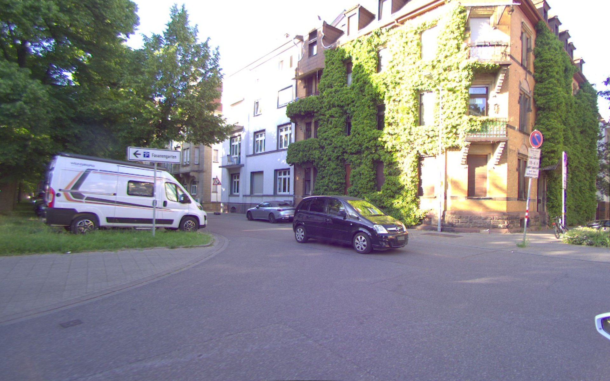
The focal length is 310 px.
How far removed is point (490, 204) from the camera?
15503mm

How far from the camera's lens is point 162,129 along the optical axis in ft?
51.7

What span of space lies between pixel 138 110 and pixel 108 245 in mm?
9588

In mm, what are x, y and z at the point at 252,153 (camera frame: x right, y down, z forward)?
(-5198, -3569, 29537)

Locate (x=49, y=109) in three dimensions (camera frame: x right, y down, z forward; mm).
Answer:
(-12340, -3848, 14957)

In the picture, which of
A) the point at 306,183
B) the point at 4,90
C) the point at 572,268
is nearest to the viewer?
the point at 572,268

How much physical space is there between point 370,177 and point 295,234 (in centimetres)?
952

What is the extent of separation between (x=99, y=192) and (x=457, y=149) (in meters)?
15.5

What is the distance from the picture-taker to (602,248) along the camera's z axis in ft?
34.7

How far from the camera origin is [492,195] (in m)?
15.5

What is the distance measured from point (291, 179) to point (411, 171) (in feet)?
35.2

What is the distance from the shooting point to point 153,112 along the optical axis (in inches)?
574

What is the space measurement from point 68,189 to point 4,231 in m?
2.00

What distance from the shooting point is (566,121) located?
861 inches

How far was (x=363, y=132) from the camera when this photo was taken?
18.9 meters

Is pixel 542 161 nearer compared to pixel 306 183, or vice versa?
pixel 542 161

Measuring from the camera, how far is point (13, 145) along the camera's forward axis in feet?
44.3

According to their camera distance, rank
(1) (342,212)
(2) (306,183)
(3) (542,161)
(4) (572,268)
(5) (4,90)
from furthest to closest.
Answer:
(2) (306,183) > (3) (542,161) > (5) (4,90) > (1) (342,212) > (4) (572,268)

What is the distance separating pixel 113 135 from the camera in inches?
704

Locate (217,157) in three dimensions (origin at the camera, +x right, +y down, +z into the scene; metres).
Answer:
(-11.31, -4.28, 39.19)

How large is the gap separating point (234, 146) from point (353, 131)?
16627 mm

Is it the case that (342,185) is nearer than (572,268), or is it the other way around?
(572,268)
